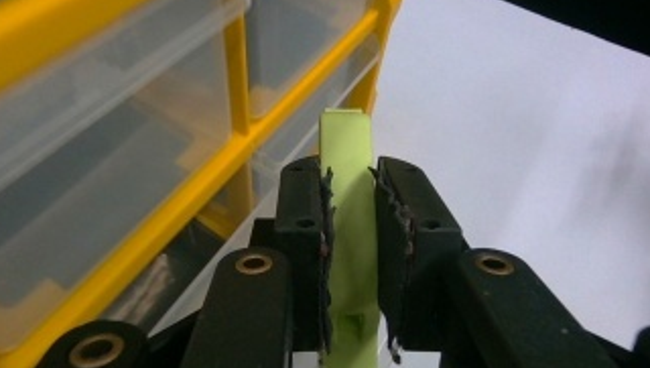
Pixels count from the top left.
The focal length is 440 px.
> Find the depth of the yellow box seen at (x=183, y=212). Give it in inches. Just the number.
6.7
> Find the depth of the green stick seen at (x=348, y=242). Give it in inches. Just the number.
3.8
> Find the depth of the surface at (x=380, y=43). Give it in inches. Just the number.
10.5
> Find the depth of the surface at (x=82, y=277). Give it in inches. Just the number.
5.6
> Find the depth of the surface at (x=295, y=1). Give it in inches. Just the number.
6.8
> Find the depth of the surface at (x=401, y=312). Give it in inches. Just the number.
3.2
